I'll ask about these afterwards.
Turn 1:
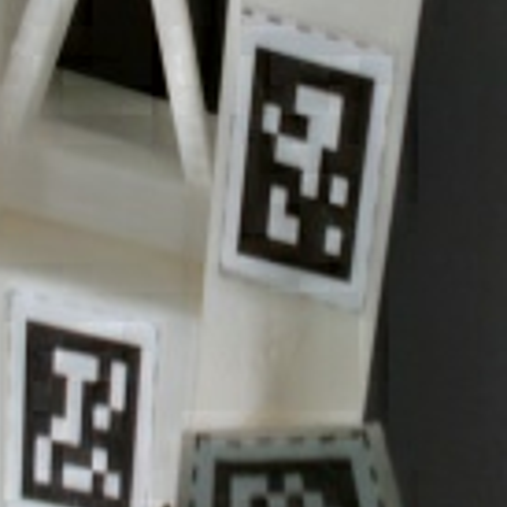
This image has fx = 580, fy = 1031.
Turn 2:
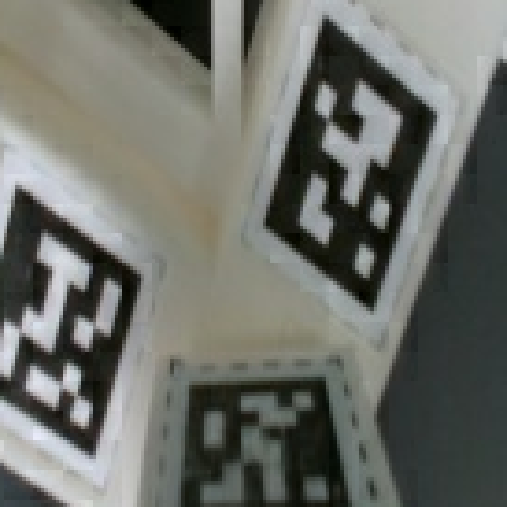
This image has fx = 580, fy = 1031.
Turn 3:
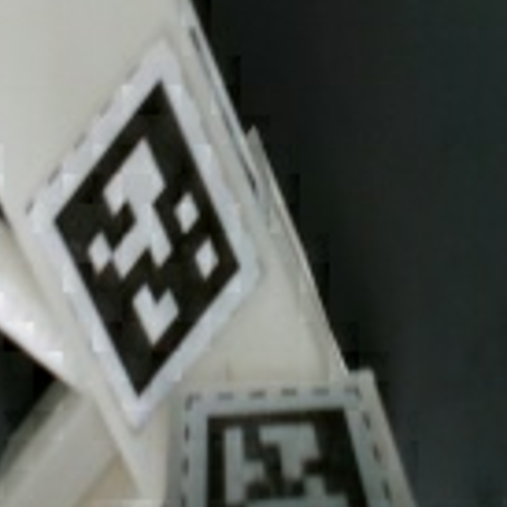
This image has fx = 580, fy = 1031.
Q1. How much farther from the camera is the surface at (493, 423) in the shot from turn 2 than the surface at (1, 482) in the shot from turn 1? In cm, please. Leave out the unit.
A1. 11.4

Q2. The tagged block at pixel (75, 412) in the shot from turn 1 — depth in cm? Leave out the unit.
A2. 9.9

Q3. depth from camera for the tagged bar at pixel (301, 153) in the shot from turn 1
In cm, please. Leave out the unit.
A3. 9.2

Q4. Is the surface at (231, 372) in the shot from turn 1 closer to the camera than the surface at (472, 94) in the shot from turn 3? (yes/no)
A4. yes

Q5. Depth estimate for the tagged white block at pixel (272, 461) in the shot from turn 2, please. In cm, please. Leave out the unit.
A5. 6.9

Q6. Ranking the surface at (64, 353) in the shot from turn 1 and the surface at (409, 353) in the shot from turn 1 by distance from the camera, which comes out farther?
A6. surface at (409, 353) in the shot from turn 1

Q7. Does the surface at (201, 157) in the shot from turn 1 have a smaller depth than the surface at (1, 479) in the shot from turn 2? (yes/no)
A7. yes

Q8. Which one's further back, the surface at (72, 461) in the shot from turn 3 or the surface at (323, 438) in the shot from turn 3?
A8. surface at (72, 461) in the shot from turn 3

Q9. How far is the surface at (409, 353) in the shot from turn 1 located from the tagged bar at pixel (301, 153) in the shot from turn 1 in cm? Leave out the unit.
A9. 13.1

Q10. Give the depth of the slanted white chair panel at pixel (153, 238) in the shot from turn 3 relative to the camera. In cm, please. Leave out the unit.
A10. 8.6

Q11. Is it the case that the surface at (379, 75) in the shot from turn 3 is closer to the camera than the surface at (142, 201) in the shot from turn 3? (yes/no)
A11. no

